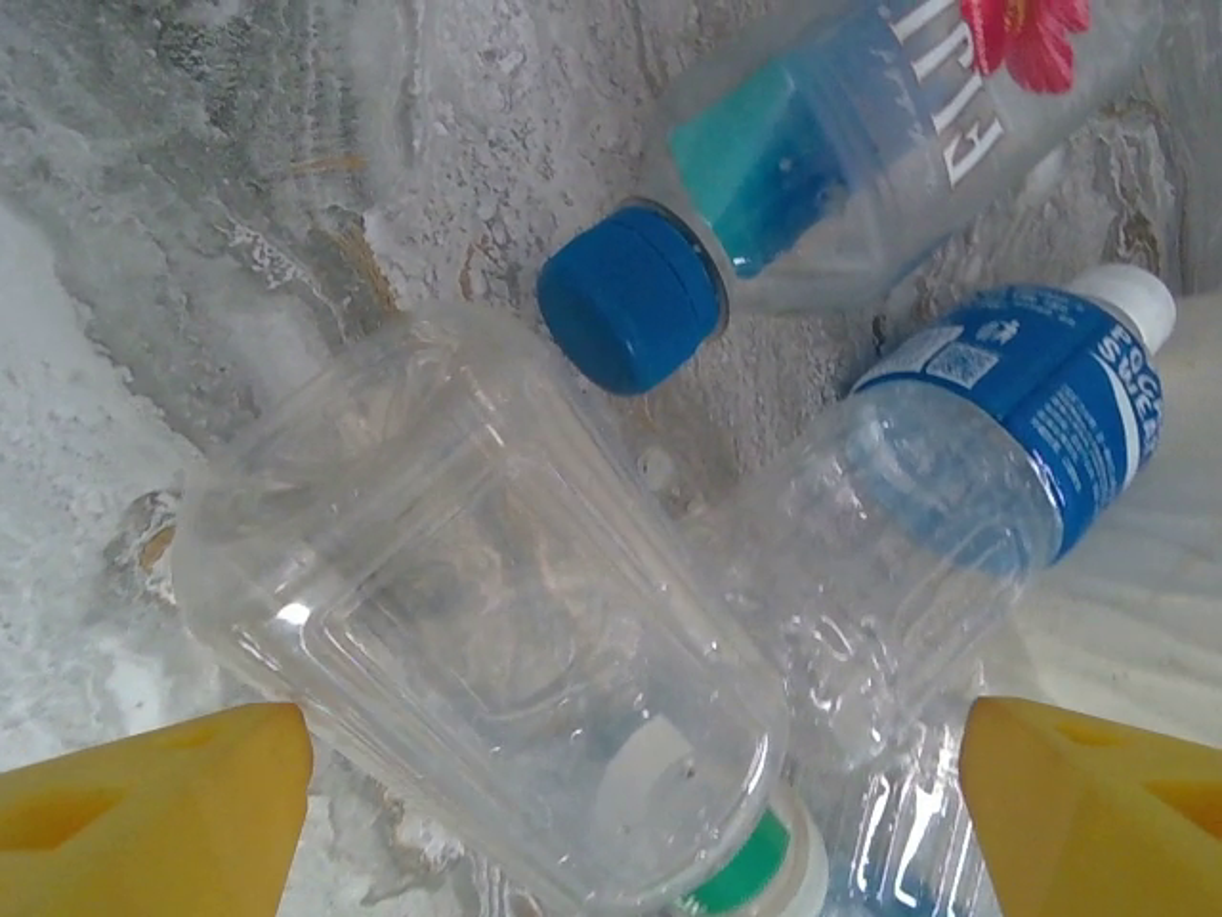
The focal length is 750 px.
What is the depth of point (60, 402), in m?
0.122
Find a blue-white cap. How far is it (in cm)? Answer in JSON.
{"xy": [631, 295], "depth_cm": 12.8}
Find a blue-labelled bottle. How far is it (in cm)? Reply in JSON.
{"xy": [816, 157], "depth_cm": 13.2}
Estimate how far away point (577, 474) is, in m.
0.105
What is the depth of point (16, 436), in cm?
12.0
